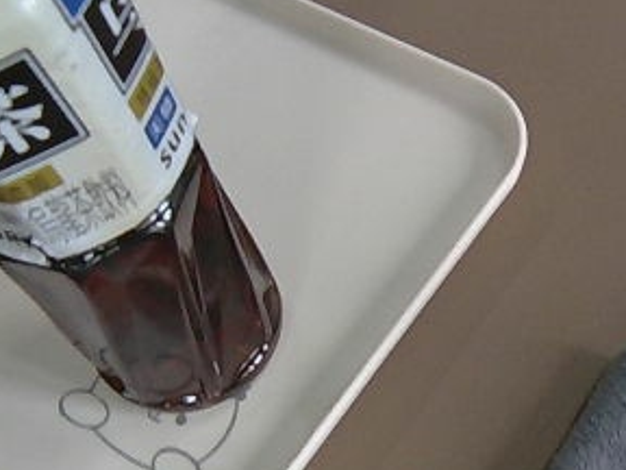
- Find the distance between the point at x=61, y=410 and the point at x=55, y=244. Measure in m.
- I'd say 0.117 meters.
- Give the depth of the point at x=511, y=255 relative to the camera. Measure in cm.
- Maybe 34.7 centimeters.
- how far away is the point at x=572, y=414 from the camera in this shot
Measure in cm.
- Estimated at 31.0 centimeters.
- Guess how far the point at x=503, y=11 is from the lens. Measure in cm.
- 40.9 centimeters or so.
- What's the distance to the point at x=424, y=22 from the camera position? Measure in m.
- Approximately 0.414 meters.
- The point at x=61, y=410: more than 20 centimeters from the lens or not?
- Yes
